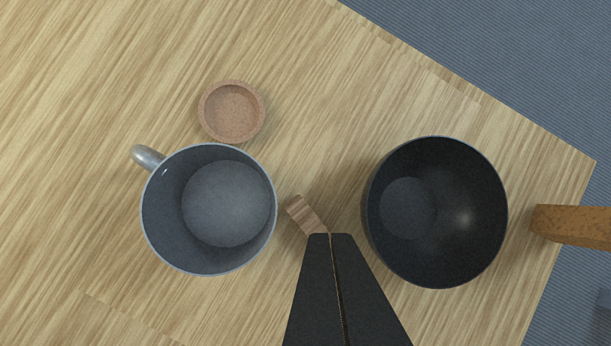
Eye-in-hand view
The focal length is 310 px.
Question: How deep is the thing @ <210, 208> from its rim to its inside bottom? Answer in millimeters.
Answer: 86

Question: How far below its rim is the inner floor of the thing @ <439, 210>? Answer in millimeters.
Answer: 49

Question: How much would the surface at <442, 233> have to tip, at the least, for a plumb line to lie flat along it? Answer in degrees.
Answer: 55

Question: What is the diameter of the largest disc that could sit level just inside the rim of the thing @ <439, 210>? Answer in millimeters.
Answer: 112

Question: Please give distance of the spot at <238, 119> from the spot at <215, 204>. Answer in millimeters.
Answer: 74

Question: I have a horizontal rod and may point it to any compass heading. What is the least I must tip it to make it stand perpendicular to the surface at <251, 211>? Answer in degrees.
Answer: 90

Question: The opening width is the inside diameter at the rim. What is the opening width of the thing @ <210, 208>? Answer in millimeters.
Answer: 73

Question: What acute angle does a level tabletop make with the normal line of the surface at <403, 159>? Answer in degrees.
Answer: 45

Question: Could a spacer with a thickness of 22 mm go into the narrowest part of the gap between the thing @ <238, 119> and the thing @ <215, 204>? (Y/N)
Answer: N

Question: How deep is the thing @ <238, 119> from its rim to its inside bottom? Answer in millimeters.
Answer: 7

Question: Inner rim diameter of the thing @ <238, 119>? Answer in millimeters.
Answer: 45

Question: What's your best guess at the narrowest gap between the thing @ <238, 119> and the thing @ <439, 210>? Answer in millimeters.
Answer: 96

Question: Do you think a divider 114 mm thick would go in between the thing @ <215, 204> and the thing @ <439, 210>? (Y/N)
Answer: N

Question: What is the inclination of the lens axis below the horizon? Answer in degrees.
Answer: 81

